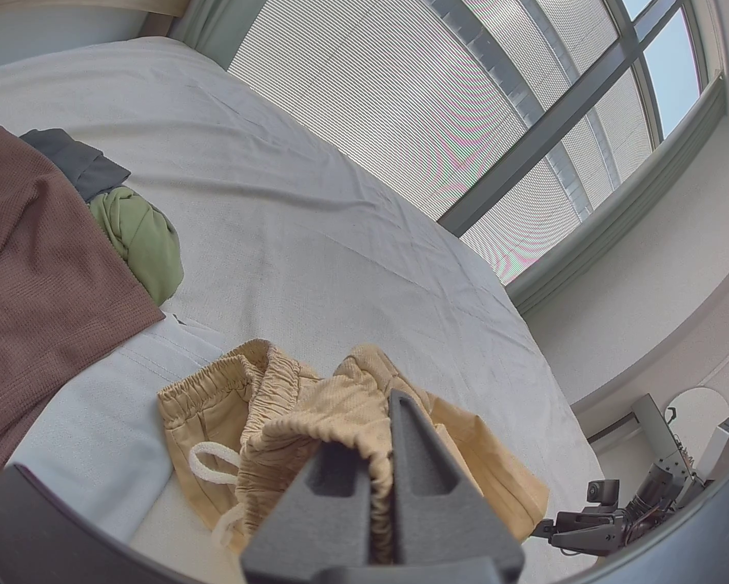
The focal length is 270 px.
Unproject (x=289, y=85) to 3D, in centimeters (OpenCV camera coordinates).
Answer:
(-31.8, -82.2, 85.5)

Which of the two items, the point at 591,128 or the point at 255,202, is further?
the point at 591,128

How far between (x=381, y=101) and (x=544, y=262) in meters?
1.447

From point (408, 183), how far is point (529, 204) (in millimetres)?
755

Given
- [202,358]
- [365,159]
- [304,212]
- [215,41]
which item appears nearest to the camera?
[202,358]

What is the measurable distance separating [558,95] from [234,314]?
1737mm

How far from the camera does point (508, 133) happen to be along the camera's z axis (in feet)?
3.691

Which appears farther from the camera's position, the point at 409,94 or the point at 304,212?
the point at 409,94

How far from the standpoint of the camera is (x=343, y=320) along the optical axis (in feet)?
1.276

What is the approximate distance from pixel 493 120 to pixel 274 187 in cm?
121.9

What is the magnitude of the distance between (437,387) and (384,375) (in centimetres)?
38.5

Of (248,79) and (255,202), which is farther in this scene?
(248,79)

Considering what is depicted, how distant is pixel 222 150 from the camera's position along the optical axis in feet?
1.382

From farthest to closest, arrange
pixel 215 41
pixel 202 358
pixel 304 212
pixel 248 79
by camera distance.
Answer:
pixel 248 79 → pixel 215 41 → pixel 304 212 → pixel 202 358

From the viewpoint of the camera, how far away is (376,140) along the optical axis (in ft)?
3.565

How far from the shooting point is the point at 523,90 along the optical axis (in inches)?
37.48

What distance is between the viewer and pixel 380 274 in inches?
21.37

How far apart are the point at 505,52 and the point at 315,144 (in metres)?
1.009

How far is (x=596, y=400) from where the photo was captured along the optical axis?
5.183 ft

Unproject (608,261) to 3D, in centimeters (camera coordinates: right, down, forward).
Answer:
(179.6, -16.8, 149.7)

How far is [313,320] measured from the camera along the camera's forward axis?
35.1 centimetres

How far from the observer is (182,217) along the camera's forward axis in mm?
291

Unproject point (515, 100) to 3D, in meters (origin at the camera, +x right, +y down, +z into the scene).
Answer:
(0.762, -0.939, 0.994)
